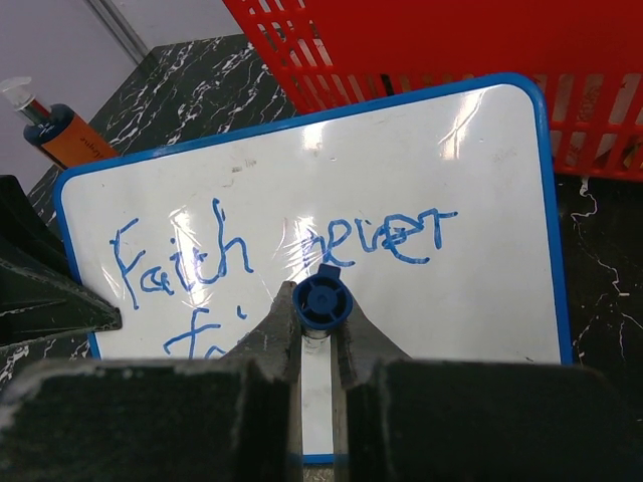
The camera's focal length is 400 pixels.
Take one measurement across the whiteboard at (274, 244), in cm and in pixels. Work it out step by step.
Real size: about 30.0 cm
Edge pixels: (71, 265), (557, 216)
Size in pixels = sqrt((557 - 71)^2 + (265 - 216)^2) = 488 px
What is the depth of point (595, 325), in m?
0.257
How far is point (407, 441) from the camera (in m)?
0.037
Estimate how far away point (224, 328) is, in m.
0.249
